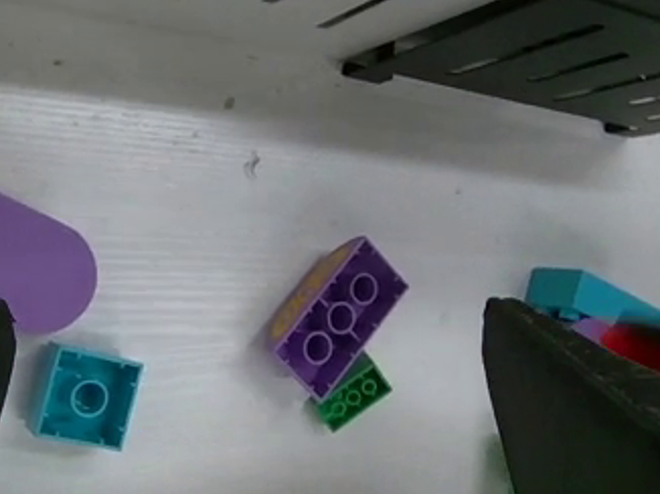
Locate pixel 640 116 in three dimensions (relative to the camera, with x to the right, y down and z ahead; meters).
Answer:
(0.152, -0.064, 0.398)

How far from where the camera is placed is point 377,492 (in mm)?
359

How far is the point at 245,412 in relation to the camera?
0.33 metres

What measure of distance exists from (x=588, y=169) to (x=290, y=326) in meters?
0.21

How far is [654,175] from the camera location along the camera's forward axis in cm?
45.9

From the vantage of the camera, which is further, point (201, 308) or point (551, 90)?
point (551, 90)

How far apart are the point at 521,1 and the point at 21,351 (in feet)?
0.69

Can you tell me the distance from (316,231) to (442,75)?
0.09m

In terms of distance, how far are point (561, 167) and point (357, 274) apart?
15.1 centimetres

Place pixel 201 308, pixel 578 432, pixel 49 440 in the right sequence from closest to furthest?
pixel 578 432
pixel 49 440
pixel 201 308

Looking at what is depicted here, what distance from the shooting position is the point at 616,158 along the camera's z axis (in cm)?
44.3

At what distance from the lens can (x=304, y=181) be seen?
0.34 m

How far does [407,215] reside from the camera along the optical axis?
37.0 centimetres

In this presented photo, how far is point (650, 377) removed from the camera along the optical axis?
0.11 m

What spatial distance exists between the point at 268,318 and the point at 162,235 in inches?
2.26

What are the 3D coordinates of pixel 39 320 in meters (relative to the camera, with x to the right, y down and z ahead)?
(-0.096, 0.024, 0.255)

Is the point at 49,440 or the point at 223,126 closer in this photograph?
the point at 49,440

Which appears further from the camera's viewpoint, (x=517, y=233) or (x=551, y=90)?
(x=517, y=233)

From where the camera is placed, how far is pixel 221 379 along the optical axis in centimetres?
32.1

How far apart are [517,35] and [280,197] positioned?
115mm

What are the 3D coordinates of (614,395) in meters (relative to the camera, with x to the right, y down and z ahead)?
(0.034, 0.018, 0.097)

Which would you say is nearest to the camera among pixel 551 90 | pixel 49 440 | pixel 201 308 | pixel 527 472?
pixel 527 472

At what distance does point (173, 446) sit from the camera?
0.31 m
